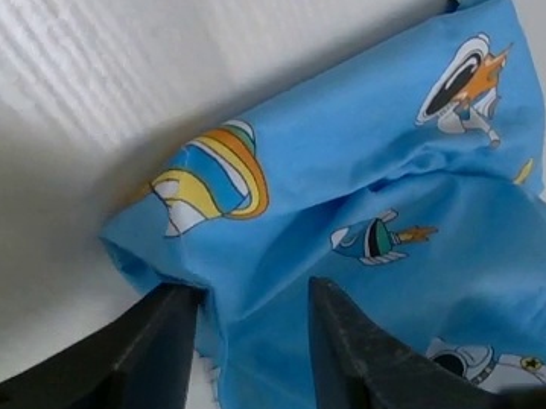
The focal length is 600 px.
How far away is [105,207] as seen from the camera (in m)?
0.136

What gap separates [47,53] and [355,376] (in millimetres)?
79

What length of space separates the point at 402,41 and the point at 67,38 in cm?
11.8

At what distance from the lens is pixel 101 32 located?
11.7 centimetres

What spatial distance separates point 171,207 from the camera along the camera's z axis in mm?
142

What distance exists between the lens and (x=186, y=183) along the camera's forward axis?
0.143 metres

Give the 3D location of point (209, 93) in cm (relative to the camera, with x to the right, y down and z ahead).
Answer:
(-1.5, -2.7, 14.5)

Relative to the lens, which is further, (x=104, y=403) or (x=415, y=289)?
(x=415, y=289)

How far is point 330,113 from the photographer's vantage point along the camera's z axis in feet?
0.568

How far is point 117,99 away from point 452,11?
145 mm

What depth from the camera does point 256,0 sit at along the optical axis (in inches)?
5.67

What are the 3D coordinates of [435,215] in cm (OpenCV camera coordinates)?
(6.6, 0.4, 24.3)

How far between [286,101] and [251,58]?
0.055ft

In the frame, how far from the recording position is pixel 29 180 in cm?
11.8

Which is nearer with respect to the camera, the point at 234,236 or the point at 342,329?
the point at 342,329

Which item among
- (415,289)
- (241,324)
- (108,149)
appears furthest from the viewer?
(415,289)

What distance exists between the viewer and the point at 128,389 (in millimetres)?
84

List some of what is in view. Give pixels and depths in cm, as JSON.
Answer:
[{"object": "cloth", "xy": [420, 230], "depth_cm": 23.8}, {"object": "dinner table", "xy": [8, 29], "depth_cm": 10.3}]
